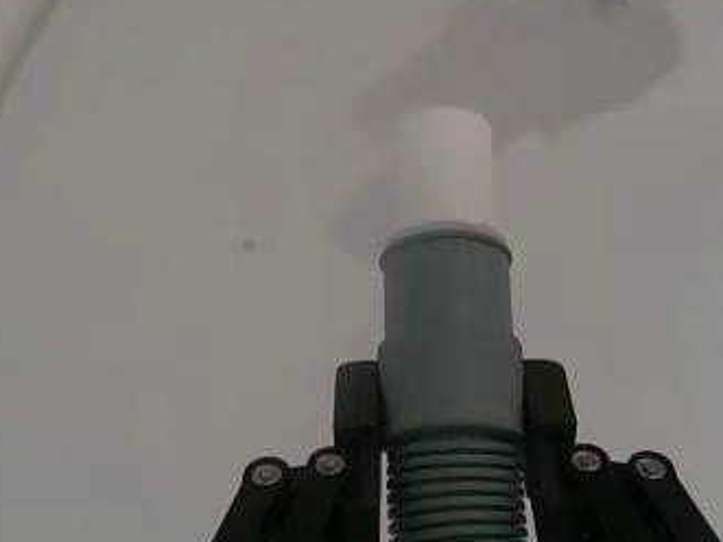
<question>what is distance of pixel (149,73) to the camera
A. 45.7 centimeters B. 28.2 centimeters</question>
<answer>A</answer>
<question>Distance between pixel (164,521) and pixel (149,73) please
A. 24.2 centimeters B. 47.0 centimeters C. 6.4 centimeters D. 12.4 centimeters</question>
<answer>A</answer>
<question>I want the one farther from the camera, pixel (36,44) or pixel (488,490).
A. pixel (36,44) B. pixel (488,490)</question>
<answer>A</answer>
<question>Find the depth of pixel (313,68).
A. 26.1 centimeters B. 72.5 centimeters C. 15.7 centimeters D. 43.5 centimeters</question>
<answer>D</answer>
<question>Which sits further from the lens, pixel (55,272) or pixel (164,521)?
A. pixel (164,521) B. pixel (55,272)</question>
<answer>B</answer>
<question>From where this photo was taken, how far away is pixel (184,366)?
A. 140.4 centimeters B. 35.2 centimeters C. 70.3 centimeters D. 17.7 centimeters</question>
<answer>B</answer>
